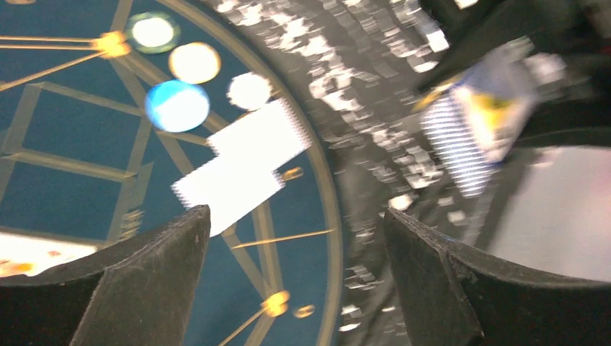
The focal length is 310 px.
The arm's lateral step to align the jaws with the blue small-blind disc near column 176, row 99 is 11.5 cm left.
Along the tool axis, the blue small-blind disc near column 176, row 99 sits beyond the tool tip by 16.4 cm.
